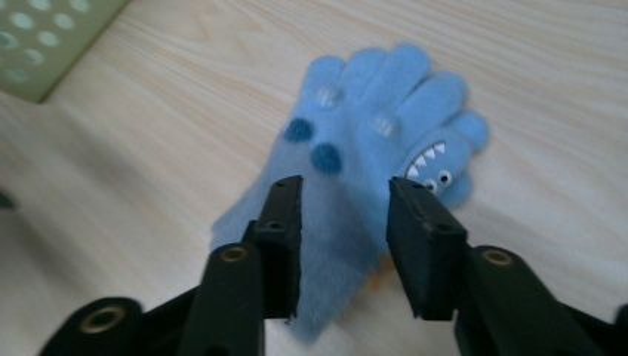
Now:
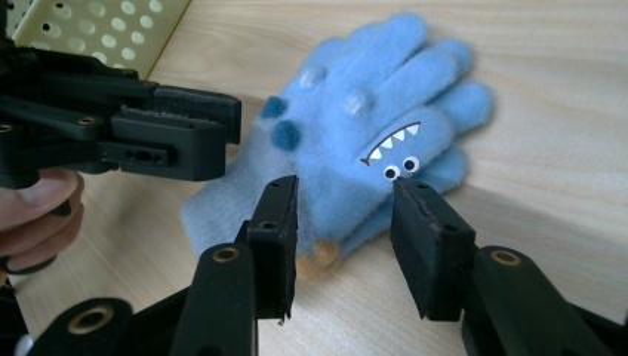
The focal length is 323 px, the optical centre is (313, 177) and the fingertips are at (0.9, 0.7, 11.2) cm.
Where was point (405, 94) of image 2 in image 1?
[424, 117]
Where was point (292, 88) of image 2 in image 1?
[313, 107]
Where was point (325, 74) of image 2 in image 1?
[343, 95]
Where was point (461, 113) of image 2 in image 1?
[470, 136]
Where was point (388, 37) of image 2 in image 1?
[400, 65]
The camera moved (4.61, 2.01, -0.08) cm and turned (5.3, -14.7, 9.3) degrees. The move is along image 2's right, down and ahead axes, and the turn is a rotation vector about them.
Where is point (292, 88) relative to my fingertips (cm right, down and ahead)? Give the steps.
In image 1: (313, 107)
Lens distortion: small
Corrected for the turn = (313, 107) rotated by (-5.3, 14.7, -9.3) degrees = (387, 130)
Shift in x = 387 - 292 = 95 px
Pixels from centre = 387 - 313 = 74 px
Depth = (focal length × move right - pixels from centre × move ahead) / shift = (323 × 4.61 - 74 × (-0.08)) / 95 = (1489.03 - (-5.92)) / 95 = 1494.95 / 95 = 15.7 cm
Right of the camera = (x - centre x) × depth / focal length = (292 - 313) × 15.7 / 323 = -1.0 cm
Down from the camera = (y - centre y) × depth / focal length = (88 - 177) × 15.7 / 323 = -4.3 cm
From the fingertips = (right, down, depth) - fingertips = (-1.0, -4.3, 15.7) - (0.9, 0.7, 11.2) = (-1.9, -5.0, 4.5) cm
Between the fingers? no
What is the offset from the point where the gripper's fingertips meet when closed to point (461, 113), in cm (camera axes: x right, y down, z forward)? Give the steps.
In image 1: (470, 136)
Lens distortion: small
Corrected for the turn = (470, 136) rotated by (-5.3, 14.7, -9.3) degrees = (578, 125)
Shift in x = 578 - 461 = 117 px
Pixels from centre = 578 - 313 = 265 px
Depth = (focal length × move right - pixels from centre × move ahead) / shift = (323 × 4.61 - 265 × (-0.08)) / 117 = (1489.03 - (-21.2)) / 117 = 1510.23 / 117 = 12.9 cm
Right of the camera = (x - centre x) × depth / focal length = (461 - 313) × 12.9 / 323 = 5.9 cm
Down from the camera = (y - centre y) × depth / focal length = (113 - 177) × 12.9 / 323 = -2.6 cm
From the fingertips = (right, down, depth) - fingertips = (5.9, -2.6, 12.9) - (0.9, 0.7, 11.2) = (5.0, -3.3, 1.7) cm
Between the fingers? no
